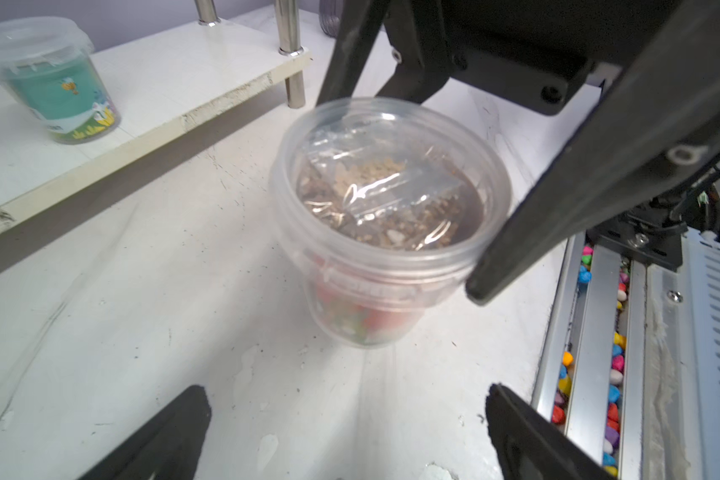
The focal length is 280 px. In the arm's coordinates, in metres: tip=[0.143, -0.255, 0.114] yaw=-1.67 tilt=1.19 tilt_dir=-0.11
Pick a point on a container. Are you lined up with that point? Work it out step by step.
Container: at (33, 53)
Going straight down, the gripper lands at: (347, 447)
Gap right in the picture ≈ -0.211 m
Gap up in the picture ≈ 0.188 m
Picture right, in the arm's axes = (cos(yaw), sin(yaw)) = (cos(-1.67), sin(-1.67)) = (-0.099, -0.995)
Picture up, in the arm's axes = (-sin(yaw), cos(yaw)) = (0.995, -0.099)
Move = gap right · picture right + gap up · picture up = -0.211 · (-0.099, -0.995) + 0.188 · (0.995, -0.099) = (0.208, 0.191) m
New position = tip + move = (0.143, -0.255) + (0.208, 0.191) = (0.351, -0.064) m
Distance to move = √(0.208² + 0.191²) = 0.282 m
Lined up (within 0.02 m)? 0.282 ≥ 0.02, so no
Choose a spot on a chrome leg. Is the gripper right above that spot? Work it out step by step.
Chrome leg: at (291, 48)
Going straight down, the gripper lands at: (347, 447)
Gap right in the picture ≈ -0.070 m
Gap up in the picture ≈ 0.367 m
Picture right, in the arm's axes = (cos(yaw), sin(yaw)) = (cos(-1.67), sin(-1.67)) = (-0.099, -0.995)
Picture up, in the arm's axes = (-sin(yaw), cos(yaw)) = (0.995, -0.099)
Move = gap right · picture right + gap up · picture up = -0.070 · (-0.099, -0.995) + 0.367 · (0.995, -0.099) = (0.372, 0.033) m
New position = tip + move = (0.143, -0.255) + (0.372, 0.033) = (0.515, -0.222) m
Distance to move = √(0.372² + 0.033²) = 0.373 m
Lined up (within 0.02 m)? 0.373 ≥ 0.02, so no
